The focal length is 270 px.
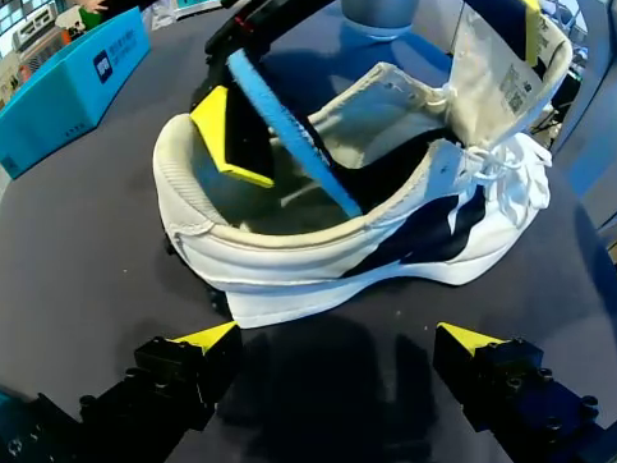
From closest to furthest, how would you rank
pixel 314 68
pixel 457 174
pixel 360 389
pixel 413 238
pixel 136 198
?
1. pixel 457 174
2. pixel 413 238
3. pixel 360 389
4. pixel 136 198
5. pixel 314 68

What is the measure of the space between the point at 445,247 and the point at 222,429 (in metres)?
0.18

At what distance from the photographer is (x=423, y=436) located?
12.4cm

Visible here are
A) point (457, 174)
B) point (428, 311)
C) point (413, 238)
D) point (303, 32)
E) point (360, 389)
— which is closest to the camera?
point (457, 174)

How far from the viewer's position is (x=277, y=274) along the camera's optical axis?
11.9cm

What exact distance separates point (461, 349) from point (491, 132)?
9.3 cm

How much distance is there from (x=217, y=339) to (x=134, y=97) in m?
0.46

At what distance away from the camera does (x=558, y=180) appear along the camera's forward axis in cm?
22.4

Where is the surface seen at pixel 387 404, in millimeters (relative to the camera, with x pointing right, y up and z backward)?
(46, -109, -139)

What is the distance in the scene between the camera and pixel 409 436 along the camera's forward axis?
126 mm

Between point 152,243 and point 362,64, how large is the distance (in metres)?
0.37

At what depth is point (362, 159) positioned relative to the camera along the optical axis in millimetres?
157

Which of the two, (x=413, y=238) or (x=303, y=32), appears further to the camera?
(x=303, y=32)

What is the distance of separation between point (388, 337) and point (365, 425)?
6.2 cm

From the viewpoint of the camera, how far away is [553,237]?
0.19 m

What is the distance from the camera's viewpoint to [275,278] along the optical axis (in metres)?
0.12

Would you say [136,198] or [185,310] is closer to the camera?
[185,310]

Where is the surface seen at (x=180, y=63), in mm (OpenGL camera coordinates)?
(-257, 316, -404)

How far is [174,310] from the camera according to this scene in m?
0.18

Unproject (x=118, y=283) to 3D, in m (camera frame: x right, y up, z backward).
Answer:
(-0.165, -0.044, -0.187)

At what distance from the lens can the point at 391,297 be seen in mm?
175

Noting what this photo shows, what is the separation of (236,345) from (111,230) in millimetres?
207

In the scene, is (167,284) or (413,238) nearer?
(413,238)
